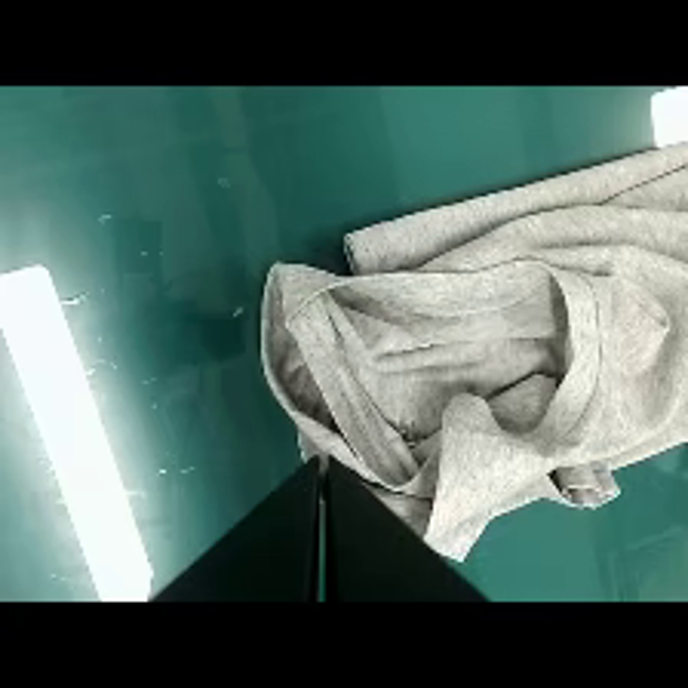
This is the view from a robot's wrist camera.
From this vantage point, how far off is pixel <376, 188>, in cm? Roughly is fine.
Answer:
Around 37 cm.
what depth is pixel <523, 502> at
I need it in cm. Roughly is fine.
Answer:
About 40 cm.
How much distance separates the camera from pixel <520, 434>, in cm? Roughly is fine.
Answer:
The depth is 37 cm.
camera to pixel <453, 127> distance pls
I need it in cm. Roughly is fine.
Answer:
Roughly 37 cm from the viewpoint.
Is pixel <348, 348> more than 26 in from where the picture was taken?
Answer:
no
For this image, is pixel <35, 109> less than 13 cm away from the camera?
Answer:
no
